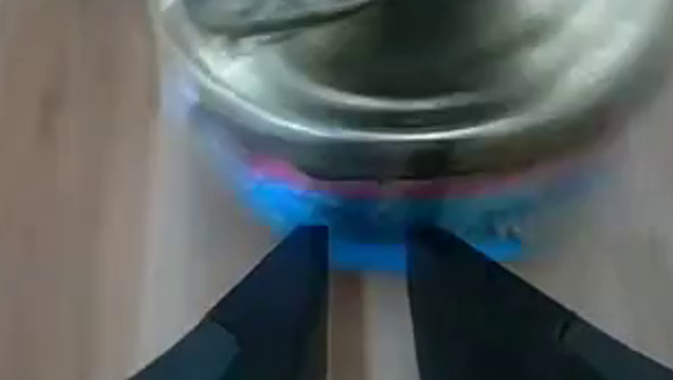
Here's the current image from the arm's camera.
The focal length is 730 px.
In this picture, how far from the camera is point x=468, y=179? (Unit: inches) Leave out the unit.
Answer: 4.1
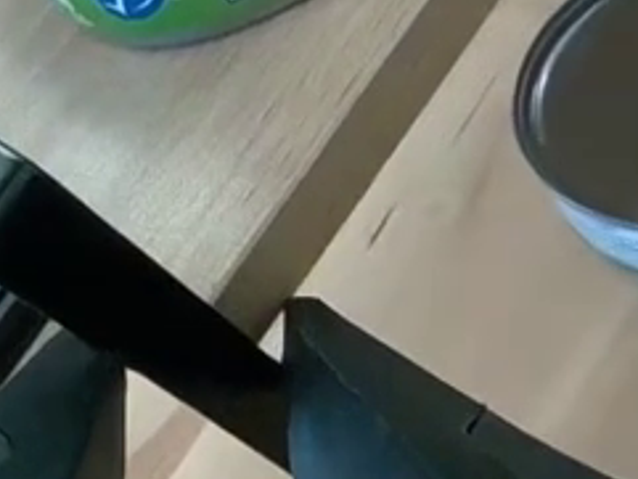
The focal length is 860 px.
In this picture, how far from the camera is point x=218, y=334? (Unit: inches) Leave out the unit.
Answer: 3.6
